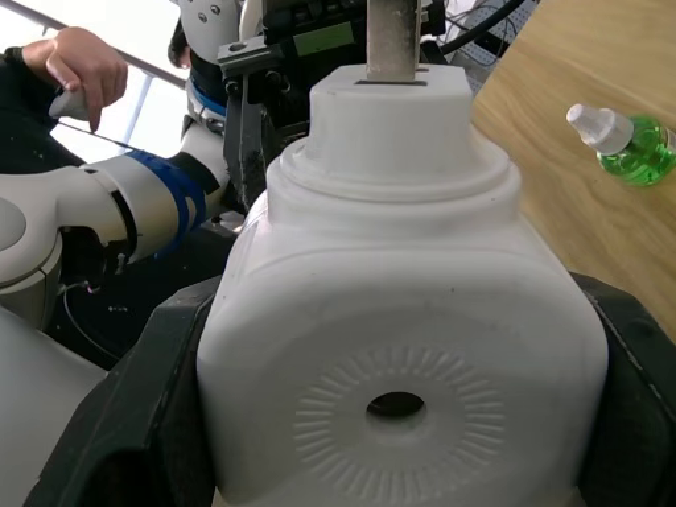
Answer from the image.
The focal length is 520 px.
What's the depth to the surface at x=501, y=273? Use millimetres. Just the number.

64

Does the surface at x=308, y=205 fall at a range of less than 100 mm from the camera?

Yes

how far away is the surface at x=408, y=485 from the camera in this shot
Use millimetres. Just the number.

79

